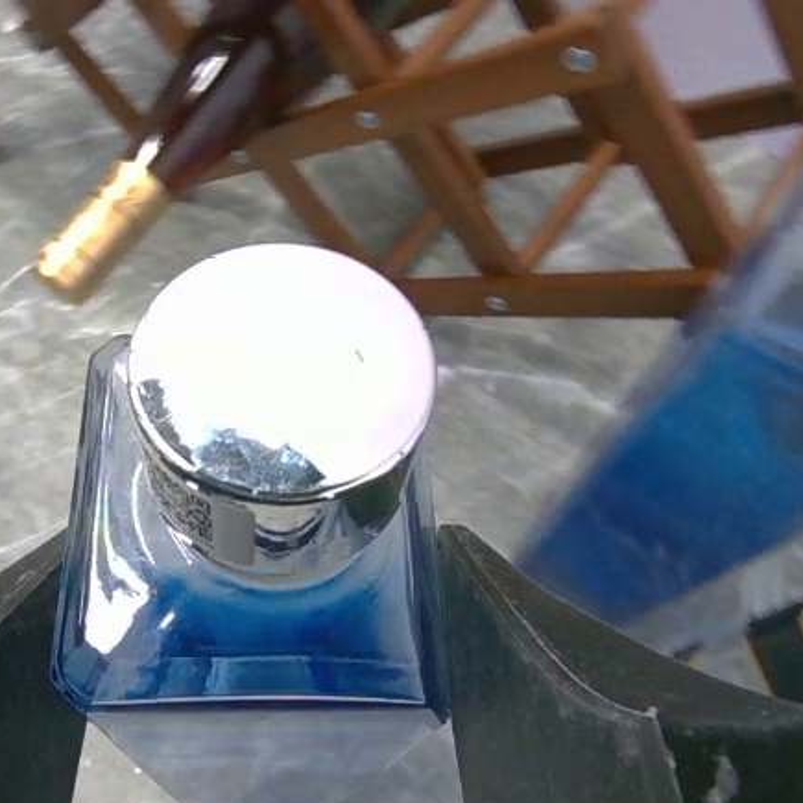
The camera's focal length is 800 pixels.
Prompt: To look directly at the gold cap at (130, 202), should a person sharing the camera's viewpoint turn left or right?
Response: left

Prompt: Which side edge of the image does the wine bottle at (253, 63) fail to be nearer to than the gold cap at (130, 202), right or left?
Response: left

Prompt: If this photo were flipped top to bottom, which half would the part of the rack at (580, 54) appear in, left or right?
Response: right

